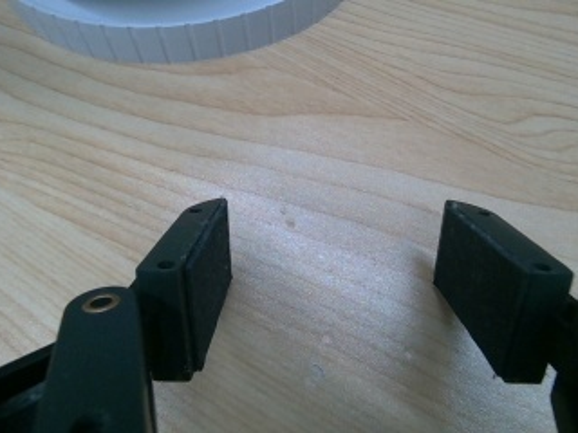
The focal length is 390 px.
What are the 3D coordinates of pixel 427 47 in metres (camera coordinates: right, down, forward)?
(0.054, -0.066, 0.151)

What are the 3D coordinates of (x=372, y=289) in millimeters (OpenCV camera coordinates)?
(23, 20, 104)

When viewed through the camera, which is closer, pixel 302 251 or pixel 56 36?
pixel 302 251

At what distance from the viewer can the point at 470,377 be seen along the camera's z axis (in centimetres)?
9.3

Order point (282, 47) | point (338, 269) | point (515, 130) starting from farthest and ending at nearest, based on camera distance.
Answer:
1. point (282, 47)
2. point (515, 130)
3. point (338, 269)

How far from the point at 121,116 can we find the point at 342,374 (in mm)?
110

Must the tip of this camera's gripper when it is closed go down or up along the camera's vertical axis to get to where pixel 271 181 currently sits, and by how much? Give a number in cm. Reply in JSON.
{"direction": "up", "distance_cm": 1.9}

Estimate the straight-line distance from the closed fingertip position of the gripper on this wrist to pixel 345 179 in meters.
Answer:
0.02

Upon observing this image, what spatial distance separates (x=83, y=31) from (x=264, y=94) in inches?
2.74

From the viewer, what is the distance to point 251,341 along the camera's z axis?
0.10 metres

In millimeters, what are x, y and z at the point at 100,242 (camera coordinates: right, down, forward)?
(-54, 7, 113)

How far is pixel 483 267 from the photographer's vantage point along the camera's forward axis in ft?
0.25

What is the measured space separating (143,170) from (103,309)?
0.229 ft

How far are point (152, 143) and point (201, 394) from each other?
0.08 m

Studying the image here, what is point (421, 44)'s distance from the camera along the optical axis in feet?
0.50

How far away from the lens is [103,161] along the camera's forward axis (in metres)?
0.13

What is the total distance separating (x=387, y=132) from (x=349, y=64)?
35mm

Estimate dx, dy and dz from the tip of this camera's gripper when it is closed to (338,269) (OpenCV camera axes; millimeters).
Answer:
(1, 6, -5)

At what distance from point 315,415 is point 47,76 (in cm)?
14.8

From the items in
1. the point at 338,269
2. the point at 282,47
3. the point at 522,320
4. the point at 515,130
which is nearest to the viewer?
the point at 522,320

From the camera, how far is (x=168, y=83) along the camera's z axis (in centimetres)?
14.4

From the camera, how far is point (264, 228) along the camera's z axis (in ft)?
0.37

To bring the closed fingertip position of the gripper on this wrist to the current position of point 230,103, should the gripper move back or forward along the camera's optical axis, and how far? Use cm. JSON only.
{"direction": "forward", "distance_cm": 2.6}

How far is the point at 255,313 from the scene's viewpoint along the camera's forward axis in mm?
102

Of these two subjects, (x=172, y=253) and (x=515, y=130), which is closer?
(x=172, y=253)

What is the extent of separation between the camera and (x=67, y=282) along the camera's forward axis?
108 mm

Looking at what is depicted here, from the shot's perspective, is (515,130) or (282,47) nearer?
(515,130)
